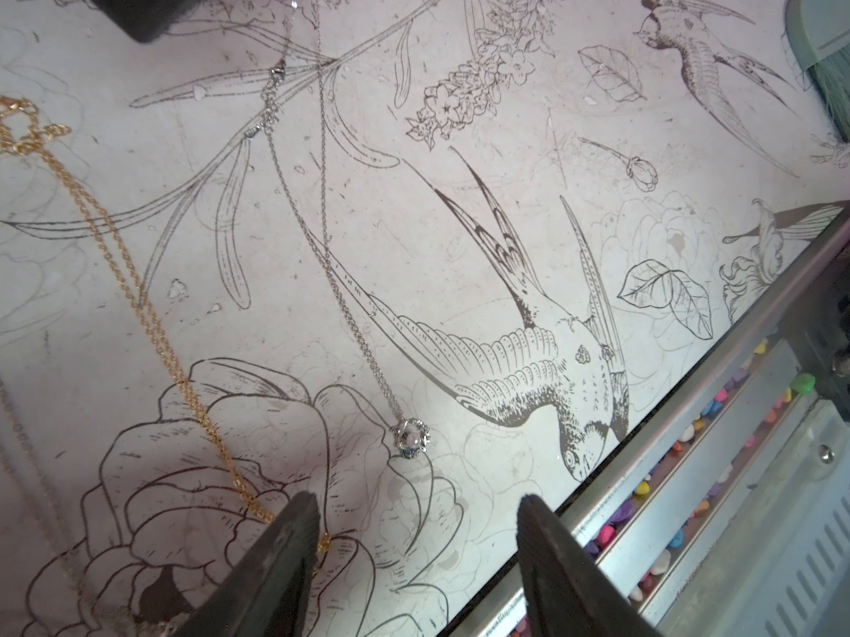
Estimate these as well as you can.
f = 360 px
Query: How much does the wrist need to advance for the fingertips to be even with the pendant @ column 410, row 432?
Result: 4.7 centimeters
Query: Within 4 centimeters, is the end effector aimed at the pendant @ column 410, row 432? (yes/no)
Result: yes
